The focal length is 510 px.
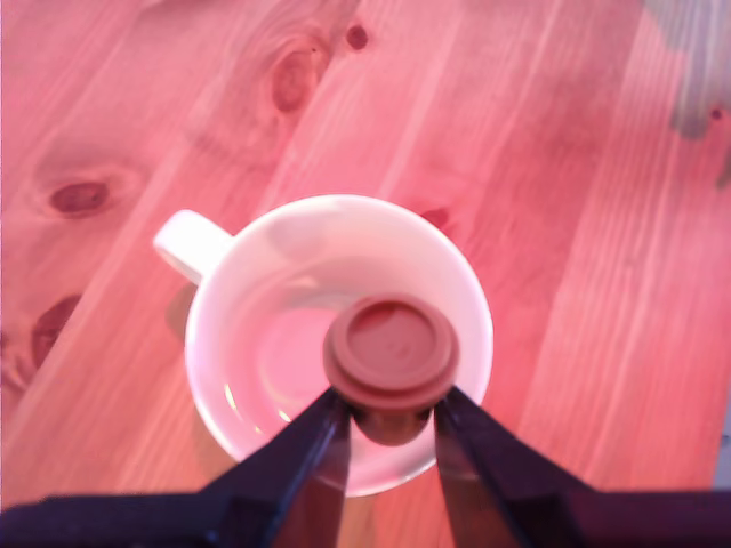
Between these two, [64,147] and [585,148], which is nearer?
[64,147]

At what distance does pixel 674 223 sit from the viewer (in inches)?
9.80

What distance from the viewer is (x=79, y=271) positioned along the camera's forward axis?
21.4cm

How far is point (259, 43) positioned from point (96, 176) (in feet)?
0.324

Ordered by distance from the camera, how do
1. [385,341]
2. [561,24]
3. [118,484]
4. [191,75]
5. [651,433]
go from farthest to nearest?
[561,24]
[191,75]
[651,433]
[118,484]
[385,341]

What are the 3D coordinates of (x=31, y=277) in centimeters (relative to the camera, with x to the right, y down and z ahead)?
(-13.7, 0.0, 21.1)

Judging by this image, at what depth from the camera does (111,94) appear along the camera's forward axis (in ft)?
0.773

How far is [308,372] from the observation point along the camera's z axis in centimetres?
20.7

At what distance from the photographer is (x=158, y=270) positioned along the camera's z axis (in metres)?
0.217

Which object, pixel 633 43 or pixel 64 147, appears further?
pixel 633 43

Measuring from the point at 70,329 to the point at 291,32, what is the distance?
0.170 meters

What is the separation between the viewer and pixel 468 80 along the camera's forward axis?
258 millimetres

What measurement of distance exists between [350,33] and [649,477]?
0.803ft

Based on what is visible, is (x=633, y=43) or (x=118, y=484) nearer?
(x=118, y=484)

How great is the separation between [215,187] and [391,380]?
0.164 meters

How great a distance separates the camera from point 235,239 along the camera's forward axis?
142 mm

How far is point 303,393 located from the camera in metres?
0.205

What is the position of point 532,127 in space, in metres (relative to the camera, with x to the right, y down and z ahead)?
(0.081, -0.075, 0.255)

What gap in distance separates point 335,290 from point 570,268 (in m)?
0.111

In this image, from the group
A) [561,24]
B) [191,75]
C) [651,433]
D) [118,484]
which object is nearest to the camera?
[118,484]

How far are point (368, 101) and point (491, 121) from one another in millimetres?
61

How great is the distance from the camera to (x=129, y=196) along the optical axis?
0.736 feet

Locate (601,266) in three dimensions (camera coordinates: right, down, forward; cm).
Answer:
(10.7, -0.5, 23.9)
